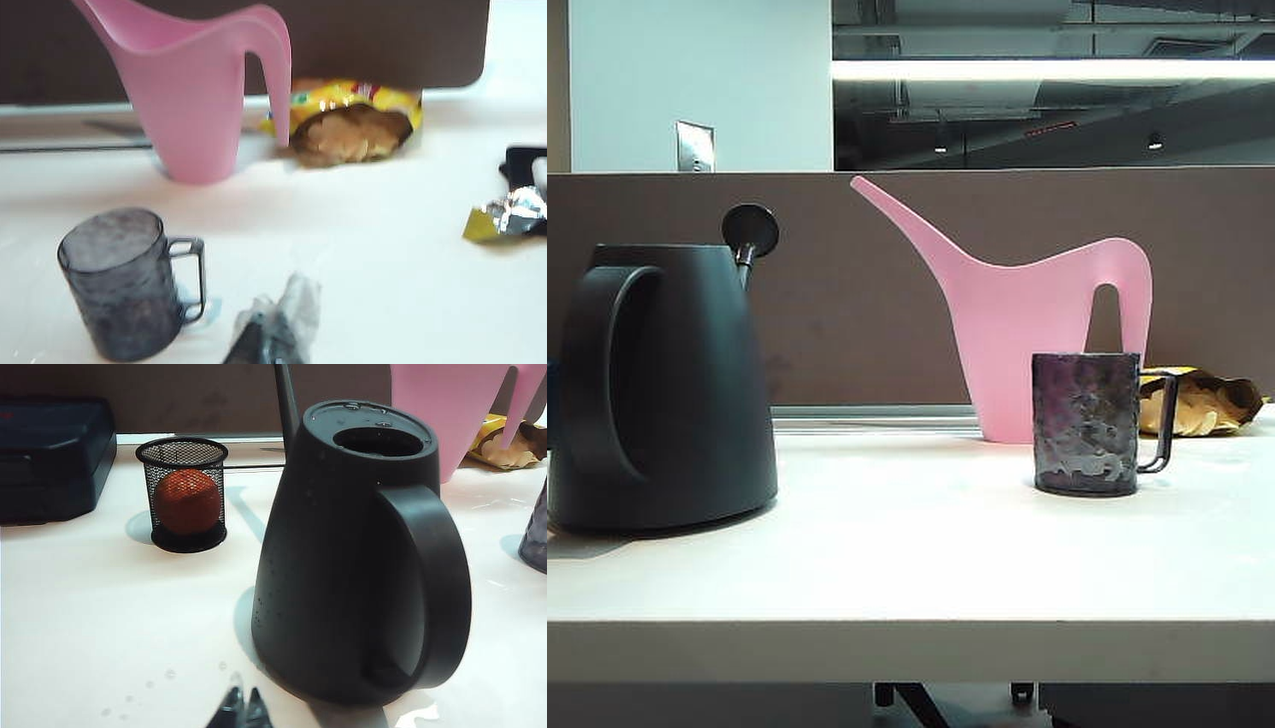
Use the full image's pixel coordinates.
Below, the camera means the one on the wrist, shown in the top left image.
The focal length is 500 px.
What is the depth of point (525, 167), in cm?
58.7
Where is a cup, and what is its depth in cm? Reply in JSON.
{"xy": [123, 282], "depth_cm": 36.1}
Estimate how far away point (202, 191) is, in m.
0.62
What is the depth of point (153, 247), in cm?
37.4
